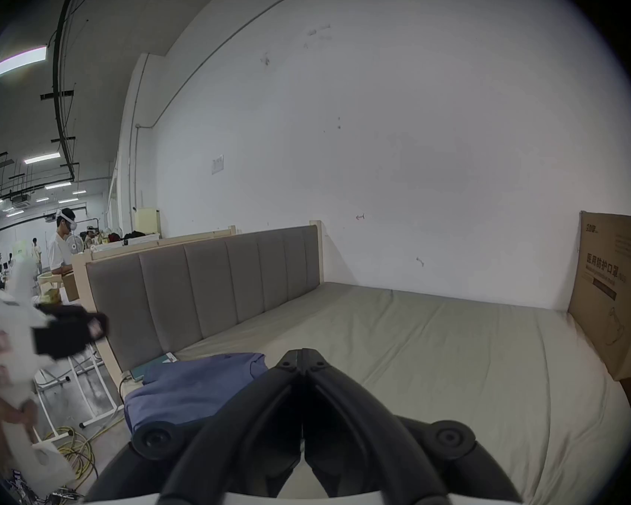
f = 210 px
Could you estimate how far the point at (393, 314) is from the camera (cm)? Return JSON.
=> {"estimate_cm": 80.3}
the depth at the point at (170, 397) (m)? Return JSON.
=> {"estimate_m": 0.347}
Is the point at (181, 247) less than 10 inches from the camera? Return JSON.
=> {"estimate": false}
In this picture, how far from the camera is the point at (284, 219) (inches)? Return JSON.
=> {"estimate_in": 57.2}
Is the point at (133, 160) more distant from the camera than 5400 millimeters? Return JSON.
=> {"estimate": false}
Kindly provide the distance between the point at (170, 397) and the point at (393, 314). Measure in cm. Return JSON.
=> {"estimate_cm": 81.6}
